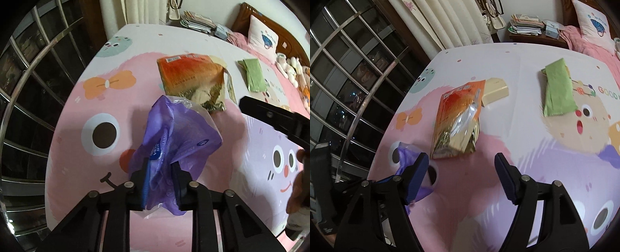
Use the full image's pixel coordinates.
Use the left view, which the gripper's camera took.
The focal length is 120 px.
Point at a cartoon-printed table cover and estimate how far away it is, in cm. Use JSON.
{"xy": [93, 174], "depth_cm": 15.1}
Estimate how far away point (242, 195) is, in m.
0.146
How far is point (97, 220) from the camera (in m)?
0.048
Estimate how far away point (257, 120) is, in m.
0.195
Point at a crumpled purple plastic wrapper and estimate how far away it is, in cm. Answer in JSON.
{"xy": [180, 135], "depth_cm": 12.0}
